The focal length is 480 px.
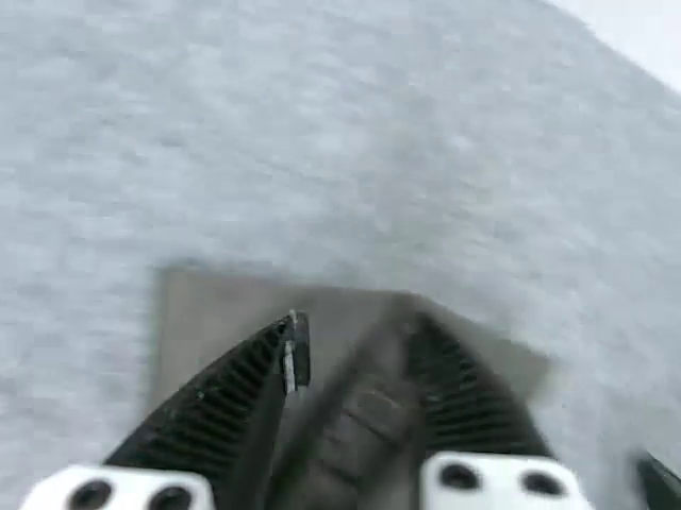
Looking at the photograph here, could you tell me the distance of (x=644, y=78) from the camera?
0.306 meters

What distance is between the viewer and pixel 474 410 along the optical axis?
0.091m

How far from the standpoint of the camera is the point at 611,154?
0.965ft

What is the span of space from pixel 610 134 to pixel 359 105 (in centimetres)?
16.5

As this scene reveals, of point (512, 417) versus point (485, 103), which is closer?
point (512, 417)

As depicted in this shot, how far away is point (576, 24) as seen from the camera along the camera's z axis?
0.285 m

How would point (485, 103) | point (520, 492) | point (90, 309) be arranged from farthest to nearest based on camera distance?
point (485, 103) → point (90, 309) → point (520, 492)

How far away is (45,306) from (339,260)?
0.414 ft

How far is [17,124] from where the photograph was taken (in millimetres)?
192

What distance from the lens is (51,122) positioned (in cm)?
19.6

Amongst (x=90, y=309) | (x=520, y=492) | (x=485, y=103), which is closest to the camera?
(x=520, y=492)

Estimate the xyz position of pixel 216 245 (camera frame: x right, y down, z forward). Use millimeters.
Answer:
(-50, -1, 217)

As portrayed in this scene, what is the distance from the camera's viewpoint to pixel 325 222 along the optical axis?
23.3 cm

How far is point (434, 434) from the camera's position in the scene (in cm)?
8.5

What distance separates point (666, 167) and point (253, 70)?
27.3 cm

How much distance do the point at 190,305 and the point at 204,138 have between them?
7.4 centimetres

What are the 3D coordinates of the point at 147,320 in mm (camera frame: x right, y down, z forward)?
(-76, 30, 206)

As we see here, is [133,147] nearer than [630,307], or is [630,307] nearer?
[133,147]

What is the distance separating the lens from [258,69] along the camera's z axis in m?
0.224

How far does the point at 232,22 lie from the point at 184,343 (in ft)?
0.477

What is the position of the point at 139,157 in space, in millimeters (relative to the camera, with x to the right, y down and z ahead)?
(-80, -39, 207)

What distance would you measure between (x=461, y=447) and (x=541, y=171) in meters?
0.227

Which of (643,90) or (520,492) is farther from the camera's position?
(643,90)
